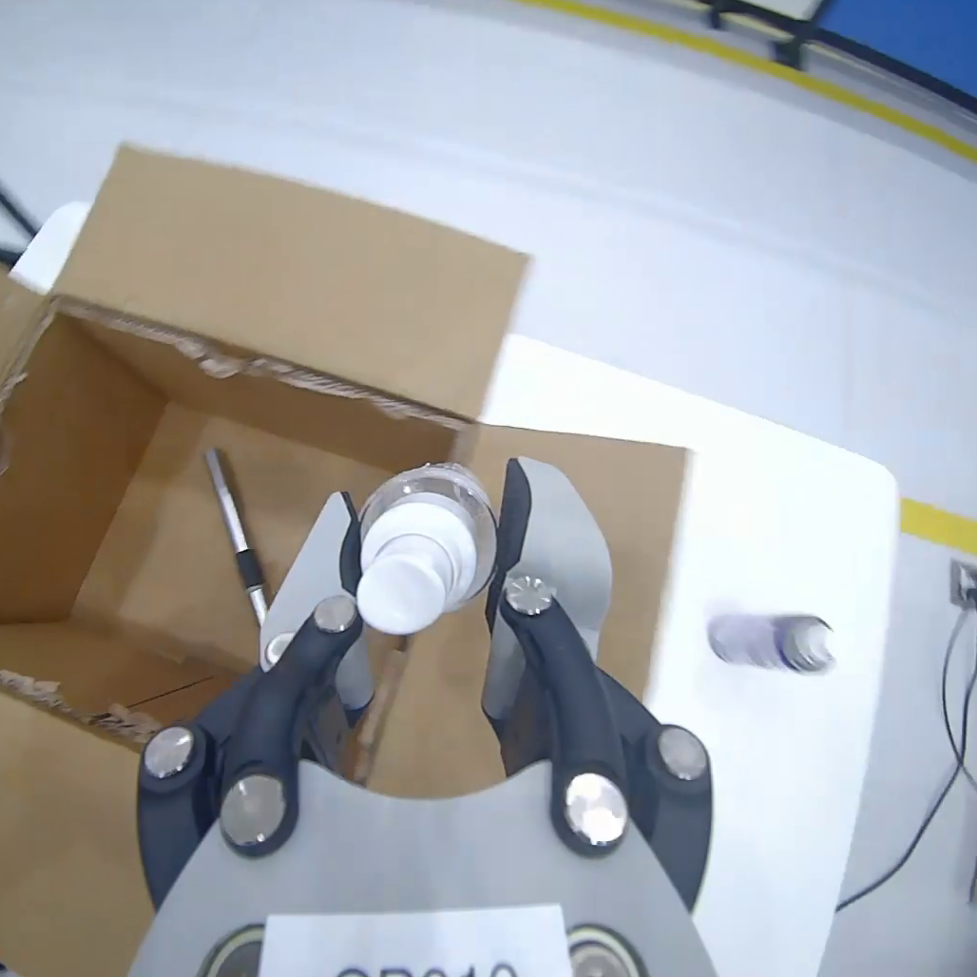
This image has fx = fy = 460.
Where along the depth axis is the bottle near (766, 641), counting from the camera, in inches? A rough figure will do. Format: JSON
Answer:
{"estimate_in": 14}
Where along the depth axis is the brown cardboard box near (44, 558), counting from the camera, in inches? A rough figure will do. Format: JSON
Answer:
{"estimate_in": 14}
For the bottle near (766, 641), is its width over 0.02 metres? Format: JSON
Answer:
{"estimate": true}
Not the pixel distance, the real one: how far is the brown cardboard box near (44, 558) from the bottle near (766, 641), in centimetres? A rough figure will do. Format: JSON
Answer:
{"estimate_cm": 58}
